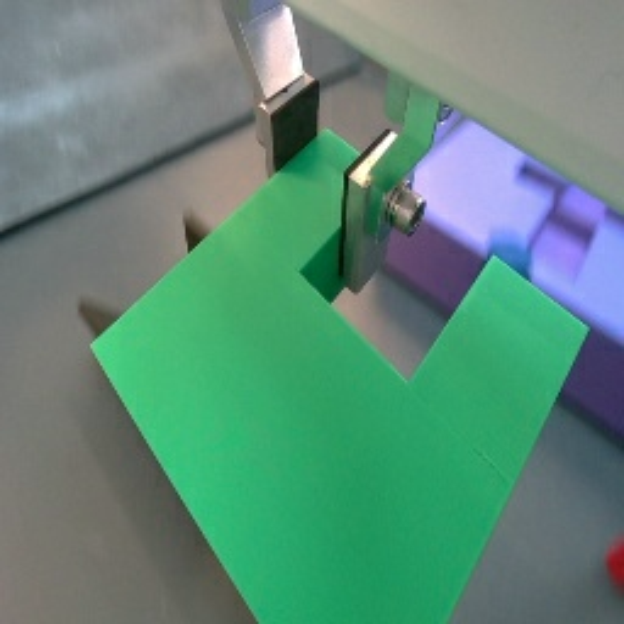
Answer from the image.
> Using depth, how far is the spot at pixel (159,106) from the lavender board at (539,205)?
37.2cm
> I'm wondering how far the spot at pixel (359,205) is from the spot at pixel (84,276).
26.7cm
> How far away from the viewer does the lavender board at (539,205) sit?
29.3cm
